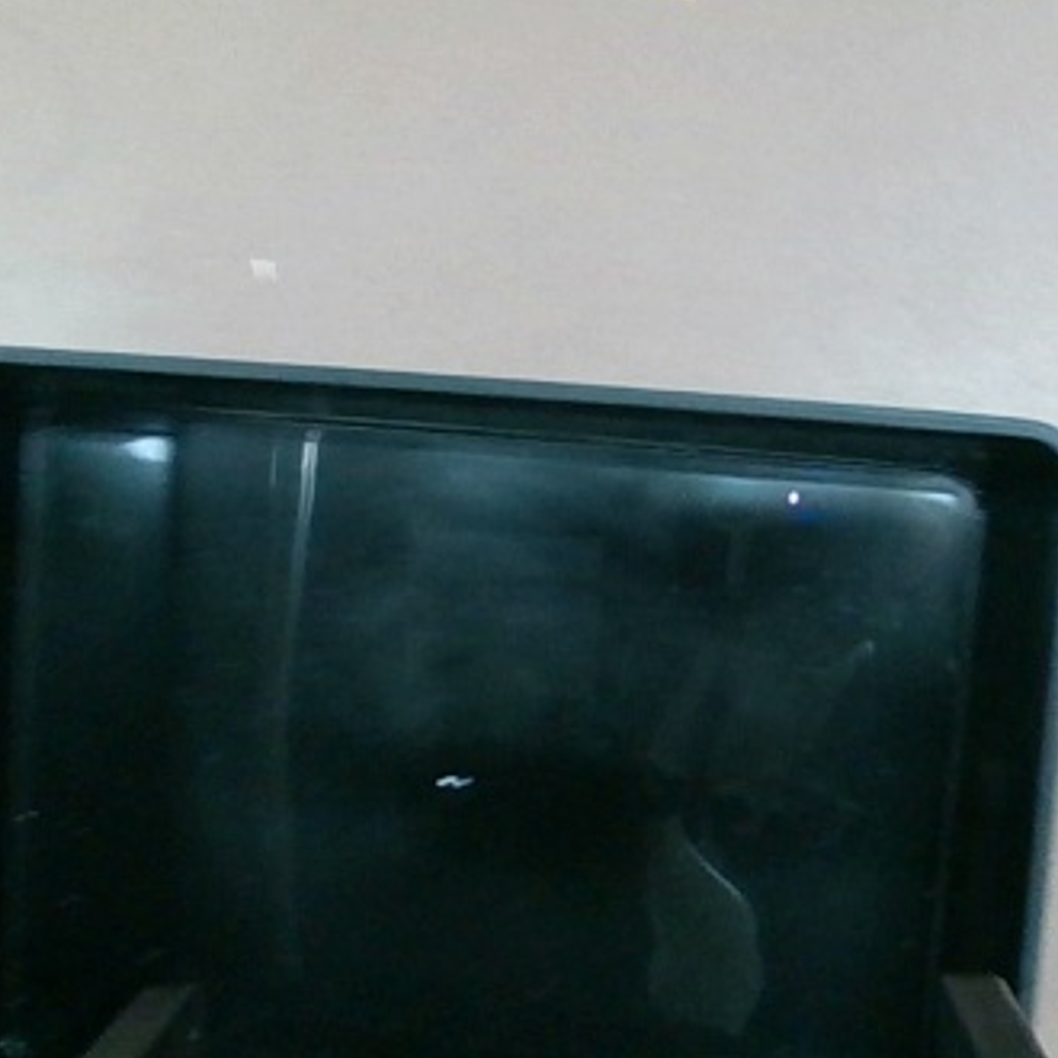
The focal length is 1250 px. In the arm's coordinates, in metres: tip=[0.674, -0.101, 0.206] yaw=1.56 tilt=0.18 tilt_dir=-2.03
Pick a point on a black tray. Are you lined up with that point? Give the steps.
Black tray: pixel (1037, 710)
Going straight down, the gripper lands at: (727, 722)
Error right in the image ~ 0.080 m
Error up in the image ~ 0.016 m
Image right, in the arm's axes = (cos(yaw), sin(yaw)) = (cos(1.56), sin(1.56)) = (0.011, 1.000)
Image up, in the arm's axes = (-sin(yaw), cos(yaw)) = (-1.000, 0.011)
Move = error right * image right + error up * image up = 0.080 * (0.011, 1.000) + 0.016 * (-1.000, 0.011) = (-0.015, 0.080) m
Goal = tip + move = (0.674, -0.101) + (-0.015, 0.080) = (0.659, -0.021) m
Distance to move = sqrt((-0.015)**2 + 0.080**2) = 0.081 m
Lined up (within 0.02 m)? 0.081 >= 0.02, so no
